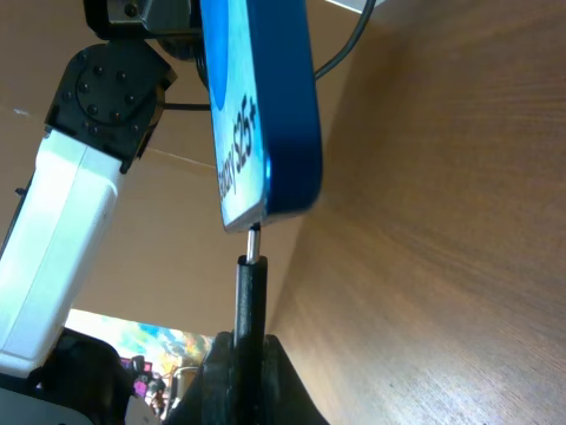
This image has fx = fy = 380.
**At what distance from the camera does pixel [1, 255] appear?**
252 mm, roughly.

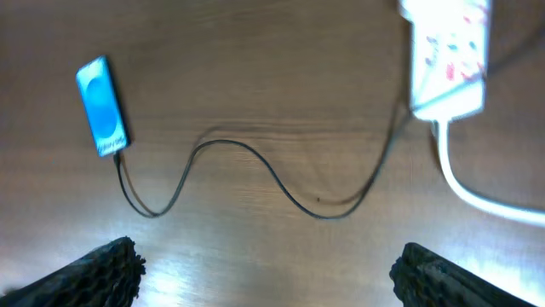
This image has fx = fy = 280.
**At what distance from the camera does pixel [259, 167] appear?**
391 mm, roughly.

